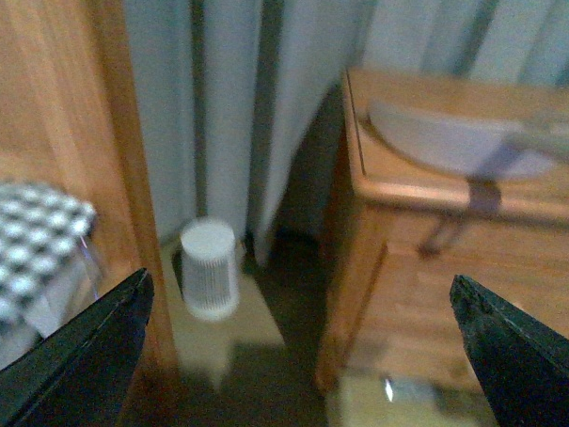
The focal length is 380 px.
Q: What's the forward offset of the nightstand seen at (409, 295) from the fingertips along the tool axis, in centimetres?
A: 27.3
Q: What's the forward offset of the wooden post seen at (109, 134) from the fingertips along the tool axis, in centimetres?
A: 21.2
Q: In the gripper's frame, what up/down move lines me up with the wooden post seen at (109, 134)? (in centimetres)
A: 3.1 down
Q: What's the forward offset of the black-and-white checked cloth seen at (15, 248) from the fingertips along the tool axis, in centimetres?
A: 15.4
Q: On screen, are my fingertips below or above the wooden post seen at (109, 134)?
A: below
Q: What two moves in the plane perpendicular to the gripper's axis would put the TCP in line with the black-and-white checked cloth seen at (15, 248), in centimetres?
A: 20.2 left; 10.2 down
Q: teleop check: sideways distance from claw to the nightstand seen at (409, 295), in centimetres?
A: 17.0 right
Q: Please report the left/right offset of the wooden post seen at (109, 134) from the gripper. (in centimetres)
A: 13.5 left
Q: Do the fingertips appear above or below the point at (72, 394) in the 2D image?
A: above
